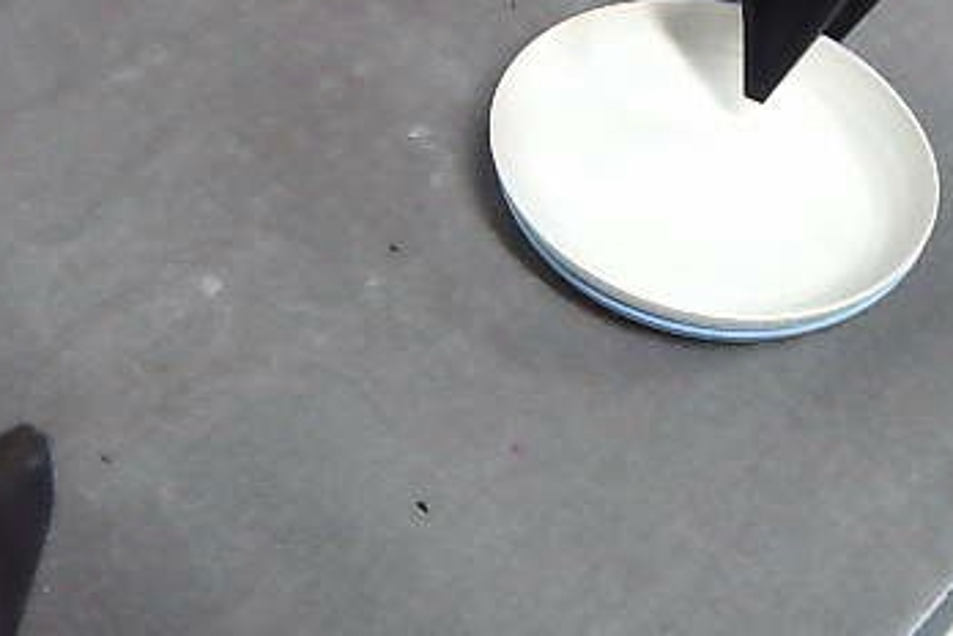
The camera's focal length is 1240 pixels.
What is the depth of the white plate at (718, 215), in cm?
54.6
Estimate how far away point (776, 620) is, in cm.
45.1
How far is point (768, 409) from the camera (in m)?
0.506
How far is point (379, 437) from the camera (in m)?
0.489
